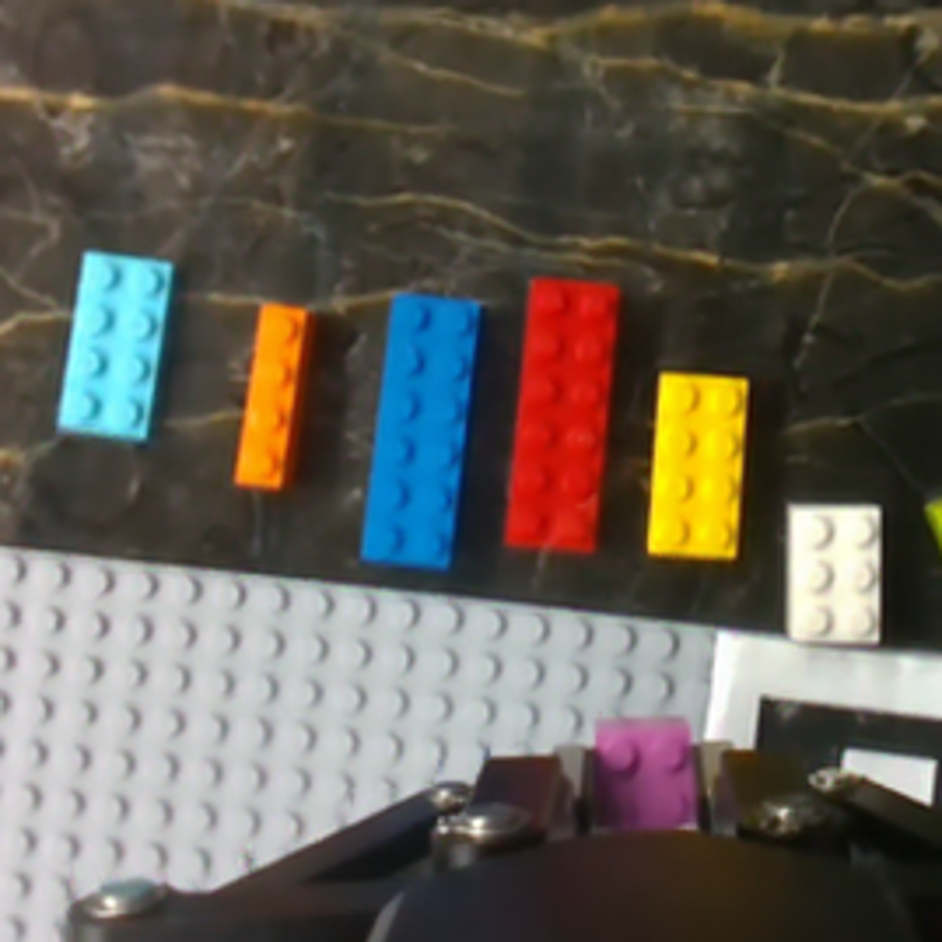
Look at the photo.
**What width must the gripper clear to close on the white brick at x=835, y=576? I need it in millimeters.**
16 millimeters.

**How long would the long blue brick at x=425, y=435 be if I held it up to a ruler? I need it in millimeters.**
48 millimeters.

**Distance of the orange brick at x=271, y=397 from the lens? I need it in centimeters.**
28 centimeters.

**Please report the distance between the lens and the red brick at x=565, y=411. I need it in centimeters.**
29 centimeters.

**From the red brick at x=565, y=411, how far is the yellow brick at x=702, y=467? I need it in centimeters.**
3 centimeters.

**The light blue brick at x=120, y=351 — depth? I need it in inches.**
11 inches.

